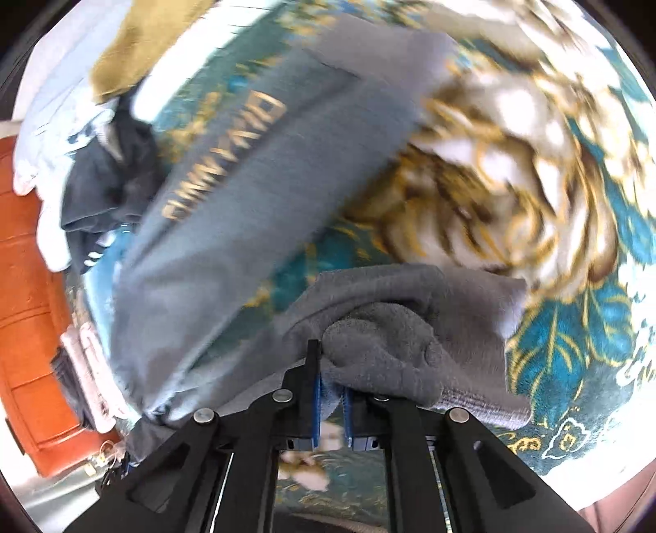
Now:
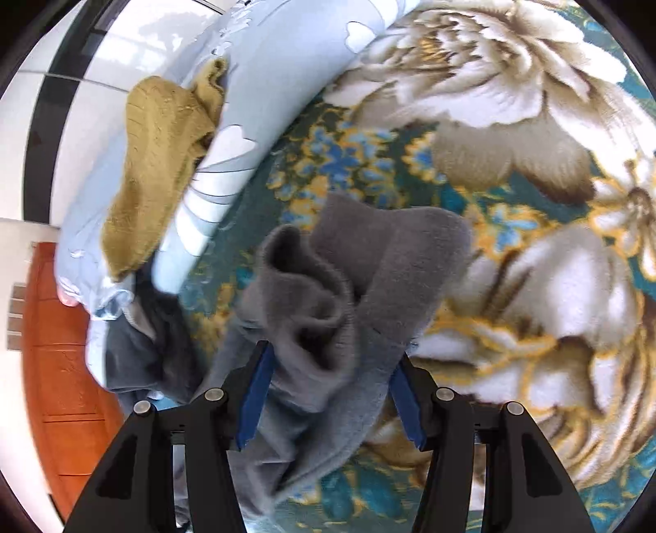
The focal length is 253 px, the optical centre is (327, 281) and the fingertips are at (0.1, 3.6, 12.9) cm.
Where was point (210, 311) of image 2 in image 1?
[188, 120]
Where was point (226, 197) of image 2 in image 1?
[237, 27]
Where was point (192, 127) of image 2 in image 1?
out of view
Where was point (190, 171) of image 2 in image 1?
[206, 6]
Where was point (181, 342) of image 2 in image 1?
[147, 161]
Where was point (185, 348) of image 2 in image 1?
[151, 166]
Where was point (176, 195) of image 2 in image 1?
[184, 25]
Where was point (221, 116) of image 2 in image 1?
out of view
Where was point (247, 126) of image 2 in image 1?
out of view
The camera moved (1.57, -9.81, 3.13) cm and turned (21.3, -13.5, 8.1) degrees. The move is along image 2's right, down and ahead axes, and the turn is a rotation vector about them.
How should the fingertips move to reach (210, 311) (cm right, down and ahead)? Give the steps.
In image 1: (188, 120)
Lens distortion: too large to triangulate
Depth ≈ 25.4 cm
Right of the camera ≈ -12.7 cm
Down from the camera ≈ 3.2 cm
From the fingertips = (right, down, depth) - fingertips = (-12.7, 3.2, 25.4) - (0.1, 3.6, 12.9) = (-12.8, -0.4, 12.5) cm
Between the fingers? no
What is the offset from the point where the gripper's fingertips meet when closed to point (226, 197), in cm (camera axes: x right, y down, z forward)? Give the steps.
In image 1: (237, 27)
Lens distortion: too large to triangulate
Depth ≈ 22.1 cm
Right of the camera ≈ -9.8 cm
Down from the camera ≈ -8.2 cm
From the fingertips = (right, down, depth) - fingertips = (-9.8, -8.2, 22.1) - (0.1, 3.6, 12.9) = (-9.9, -11.8, 9.2) cm
Between the fingers? no
